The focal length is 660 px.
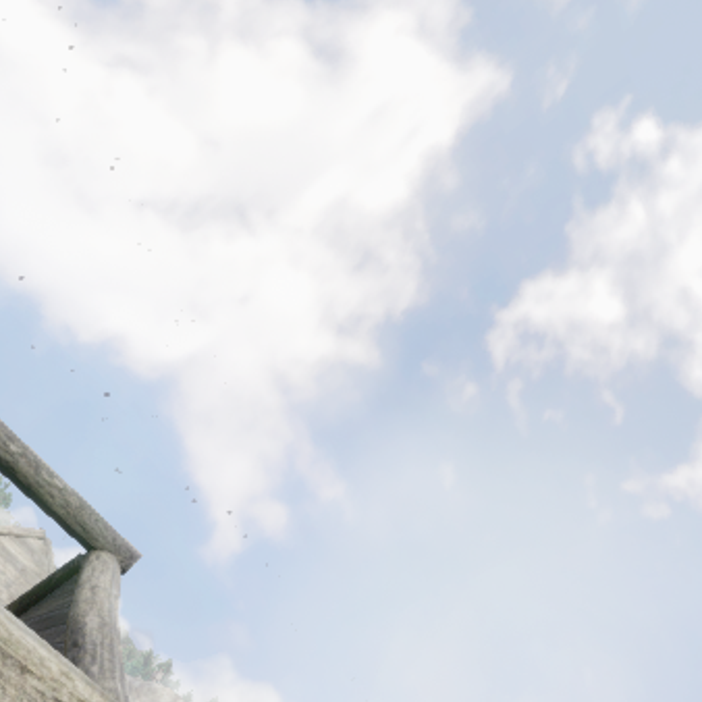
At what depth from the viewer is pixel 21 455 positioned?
840 centimetres

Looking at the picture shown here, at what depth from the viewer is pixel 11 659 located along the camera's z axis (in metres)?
3.51

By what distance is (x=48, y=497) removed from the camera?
8396 millimetres

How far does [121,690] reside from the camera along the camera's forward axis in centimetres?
436

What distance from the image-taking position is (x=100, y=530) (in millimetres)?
8548

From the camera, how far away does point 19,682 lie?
3.48 metres

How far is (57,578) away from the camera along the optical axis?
847 cm
